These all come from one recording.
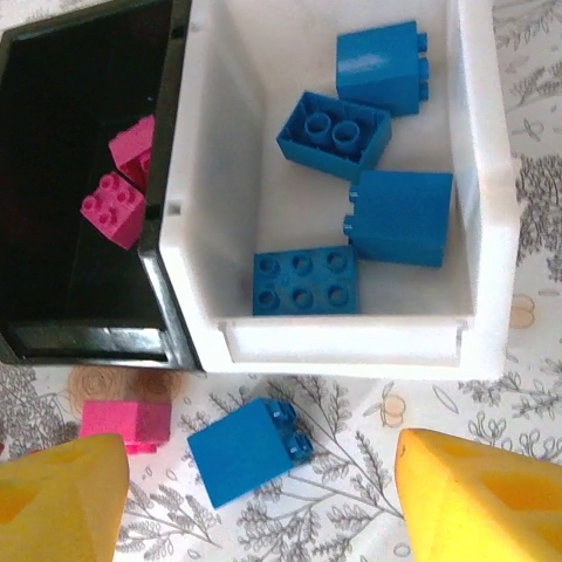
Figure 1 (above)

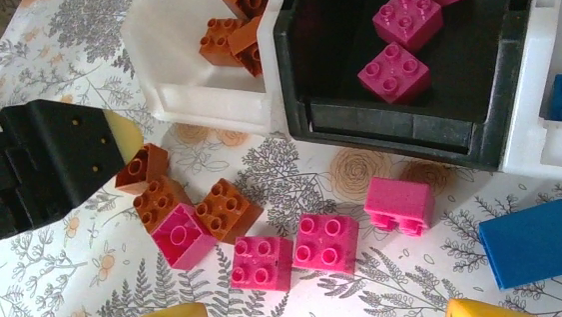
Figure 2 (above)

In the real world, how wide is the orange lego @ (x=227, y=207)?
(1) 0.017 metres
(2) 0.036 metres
2

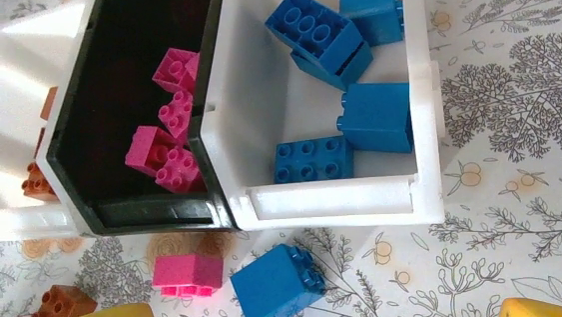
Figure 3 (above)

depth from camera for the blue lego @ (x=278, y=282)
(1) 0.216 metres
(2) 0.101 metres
1

